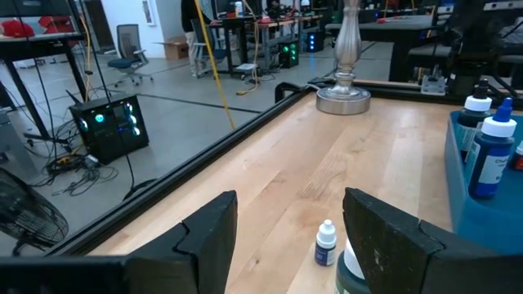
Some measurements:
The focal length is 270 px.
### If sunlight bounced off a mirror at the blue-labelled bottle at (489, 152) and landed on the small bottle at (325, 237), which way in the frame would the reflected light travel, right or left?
Left.

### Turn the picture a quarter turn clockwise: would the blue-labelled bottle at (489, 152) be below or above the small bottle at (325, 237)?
Below.

